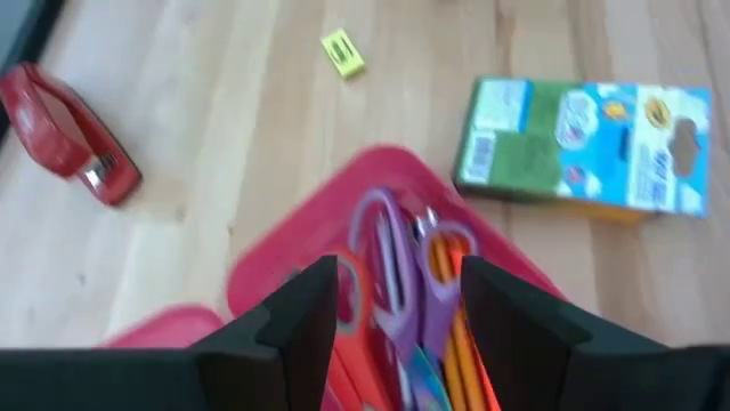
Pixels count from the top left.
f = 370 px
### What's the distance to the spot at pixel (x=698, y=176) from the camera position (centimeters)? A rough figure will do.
approx. 18 centimetres

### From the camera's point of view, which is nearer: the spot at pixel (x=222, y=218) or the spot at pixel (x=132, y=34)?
the spot at pixel (x=222, y=218)

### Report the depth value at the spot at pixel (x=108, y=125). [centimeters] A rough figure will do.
approx. 35 centimetres

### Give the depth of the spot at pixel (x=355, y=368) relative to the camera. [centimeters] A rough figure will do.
approx. 19 centimetres

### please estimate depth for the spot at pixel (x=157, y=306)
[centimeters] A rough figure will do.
approx. 27 centimetres

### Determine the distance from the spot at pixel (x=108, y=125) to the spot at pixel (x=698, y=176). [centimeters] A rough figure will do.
approx. 44 centimetres

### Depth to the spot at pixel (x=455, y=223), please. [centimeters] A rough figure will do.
approx. 21 centimetres

